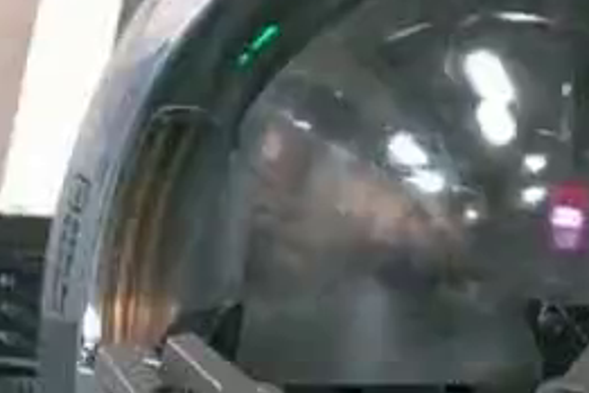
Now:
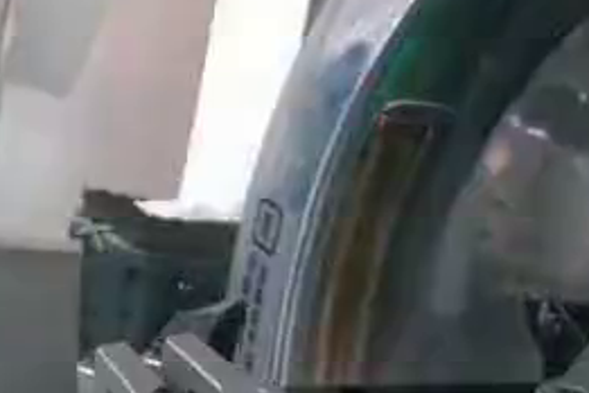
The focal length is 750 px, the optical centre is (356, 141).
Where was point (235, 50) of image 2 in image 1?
[60, 47]
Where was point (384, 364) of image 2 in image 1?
[161, 295]
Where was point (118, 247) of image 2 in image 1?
out of view
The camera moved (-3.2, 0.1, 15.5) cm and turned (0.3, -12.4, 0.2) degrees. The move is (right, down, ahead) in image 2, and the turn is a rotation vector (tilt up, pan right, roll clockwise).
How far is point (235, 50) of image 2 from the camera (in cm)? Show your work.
In image 1: (60, 47)
Lens distortion: small
With the camera's turn undone = (60, 47) rotated by (-0.3, 12.4, -0.2) degrees = (235, 57)
Disparity in y = 57 − 50 = 7 px, too small to triangulate
Depth by eye ≈ 209.1 cm
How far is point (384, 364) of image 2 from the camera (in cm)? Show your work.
In image 1: (161, 295)
Lens distortion: small
With the camera's turn undone = (161, 295) rotated by (-0.3, 12.4, -0.2) degrees = (328, 295)
Disparity in y = 295 − 364 = -69 px
Pixels from centre = 295 − 141 = 154 px
Depth = (focal length × move down − pixels from centre × move ahead) ÷ disparity = (750 × 0.1 − 154 × 15.5) ÷ (-69) = (75 − 2387) ÷ (-69) = -2312 ÷ (-69) = 33.5 cm
